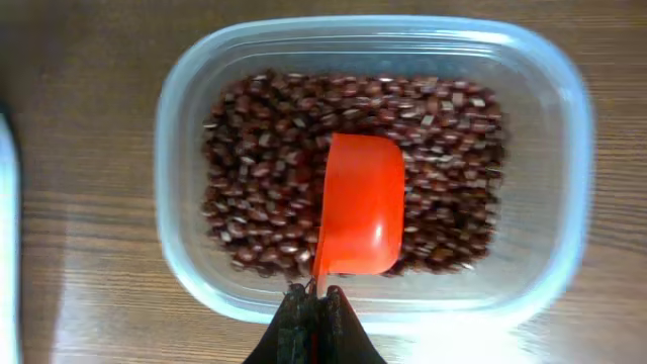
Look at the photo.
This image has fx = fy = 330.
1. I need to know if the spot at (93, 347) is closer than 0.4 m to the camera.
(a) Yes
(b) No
a
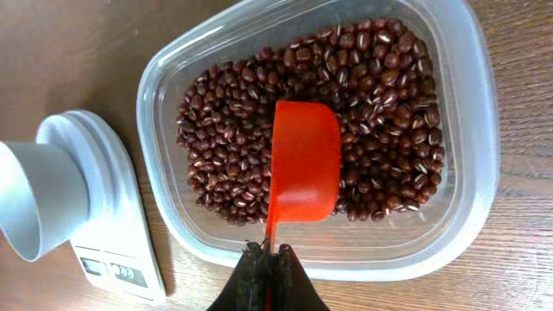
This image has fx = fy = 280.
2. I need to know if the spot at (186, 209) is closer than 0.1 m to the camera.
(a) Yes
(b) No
b
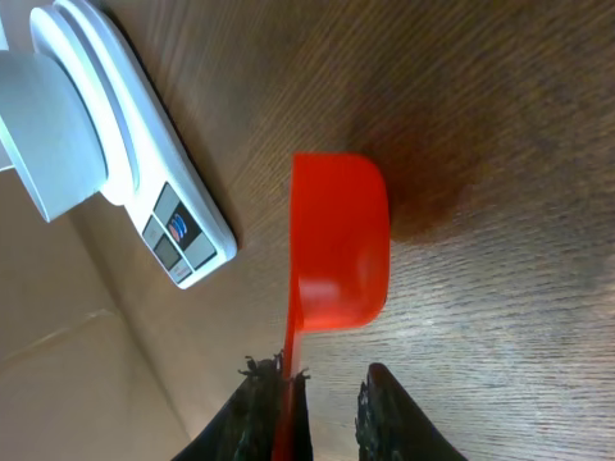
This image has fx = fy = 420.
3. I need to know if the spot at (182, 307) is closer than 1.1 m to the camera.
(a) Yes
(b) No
a
